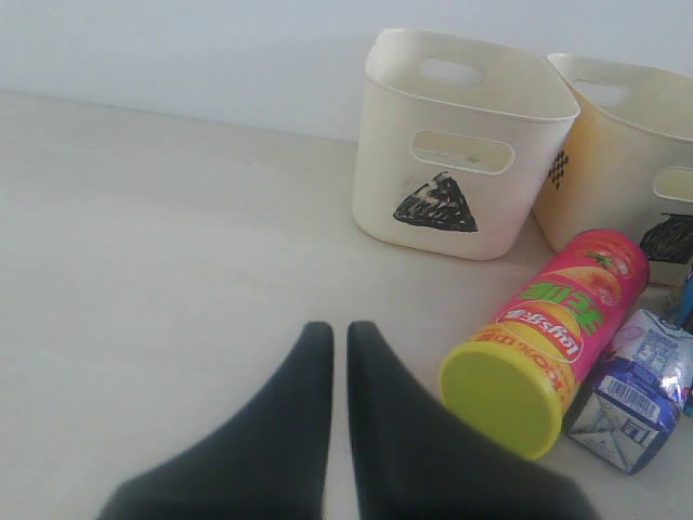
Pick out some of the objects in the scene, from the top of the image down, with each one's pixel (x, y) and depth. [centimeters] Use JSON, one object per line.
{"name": "white plastic bin", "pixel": [625, 165], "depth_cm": 43.1}
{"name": "white plastic bin", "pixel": [485, 189], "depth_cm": 43.5}
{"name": "red chip canister", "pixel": [517, 378], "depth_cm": 28.5}
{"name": "blue drink carton", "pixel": [632, 401], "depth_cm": 30.6}

